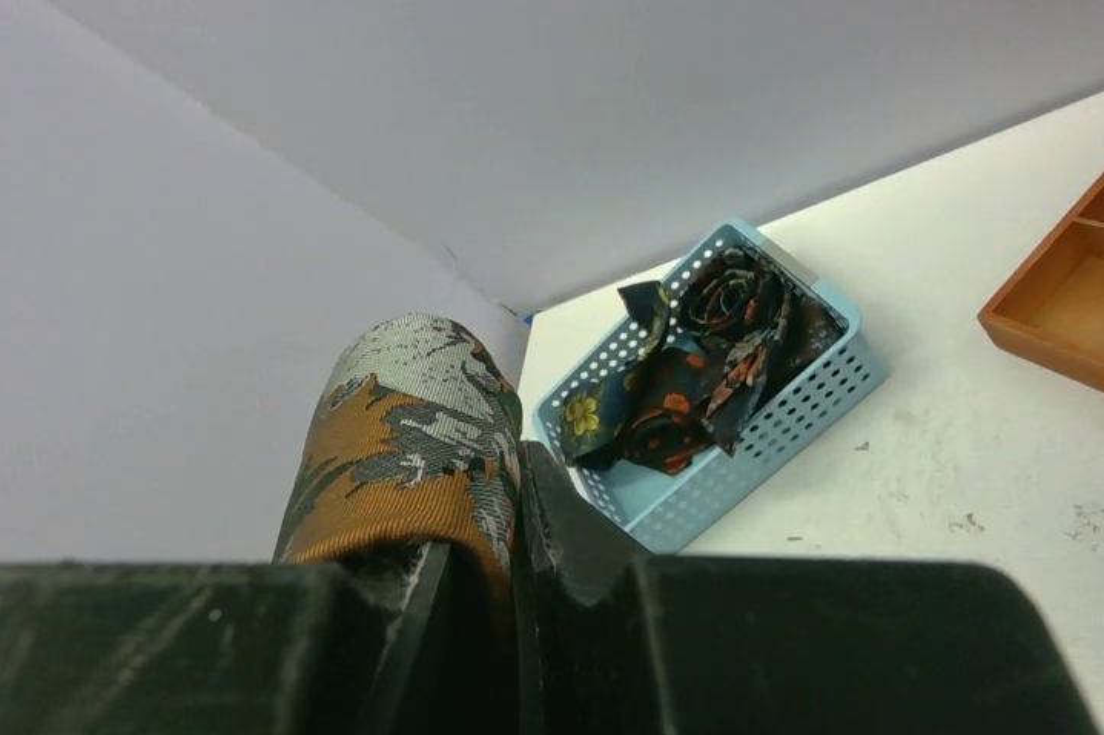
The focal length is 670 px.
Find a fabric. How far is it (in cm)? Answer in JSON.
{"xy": [665, 410], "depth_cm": 60.6}
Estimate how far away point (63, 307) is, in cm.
58.3
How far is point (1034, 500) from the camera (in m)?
0.43
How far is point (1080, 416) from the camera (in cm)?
43.7
